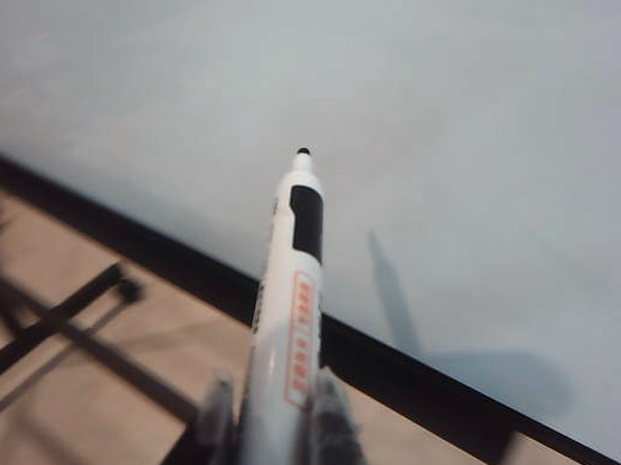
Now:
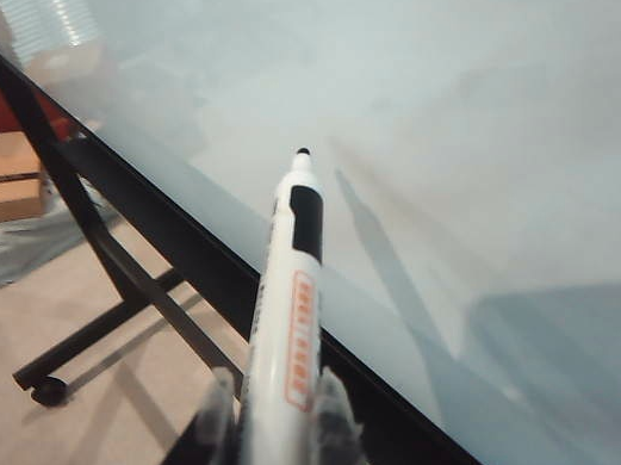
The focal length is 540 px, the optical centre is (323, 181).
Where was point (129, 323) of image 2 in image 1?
[19, 364]
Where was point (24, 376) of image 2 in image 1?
out of view
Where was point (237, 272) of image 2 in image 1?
[160, 244]
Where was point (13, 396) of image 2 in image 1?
out of view
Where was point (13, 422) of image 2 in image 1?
out of view
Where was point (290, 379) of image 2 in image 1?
moved
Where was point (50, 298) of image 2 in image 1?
out of view
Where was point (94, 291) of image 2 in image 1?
out of view
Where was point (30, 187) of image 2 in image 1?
out of view
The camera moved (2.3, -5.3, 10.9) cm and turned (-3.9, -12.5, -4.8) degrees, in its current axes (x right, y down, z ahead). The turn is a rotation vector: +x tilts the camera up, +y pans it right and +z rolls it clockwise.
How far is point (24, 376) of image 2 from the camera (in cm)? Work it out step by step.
In image 1: out of view, so can't triangulate
Depth by eye ≈ 114.9 cm
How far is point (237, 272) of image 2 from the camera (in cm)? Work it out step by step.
In image 1: (160, 244)
Lens distortion: small
Without the rotation = (160, 244) rotated by (3.9, 12.5, 4.8) degrees = (280, 197)
Parallax in y = 197 − 272 = -75 px
Pixels from centre = 197 − 181 = 16 px
Depth = (focal length × move down − pixels from centre × move ahead) ÷ parallax = (540 × (-5.3) − 16 × 10.9) ÷ (-75) = (-2862 − 174.4) ÷ (-75) = -3036.4 ÷ (-75) = 40.5 cm
